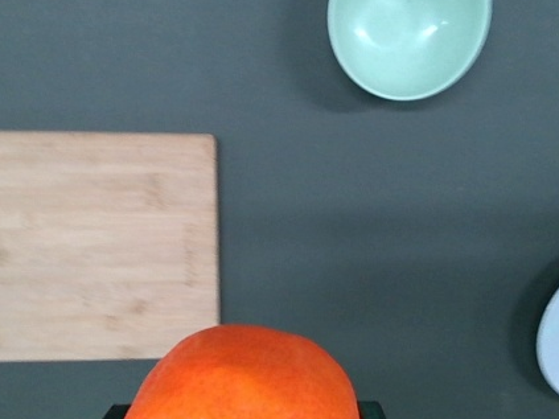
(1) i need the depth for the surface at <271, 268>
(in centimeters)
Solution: Around 54.1 centimeters.
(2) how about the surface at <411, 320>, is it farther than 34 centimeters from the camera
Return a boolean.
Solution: True
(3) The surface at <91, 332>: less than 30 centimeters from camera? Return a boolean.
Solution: False
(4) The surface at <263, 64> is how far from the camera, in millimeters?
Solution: Around 486 millimeters.
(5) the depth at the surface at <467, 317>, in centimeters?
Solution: Around 57.8 centimeters.
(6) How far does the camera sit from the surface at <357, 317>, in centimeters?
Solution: Around 56.6 centimeters.
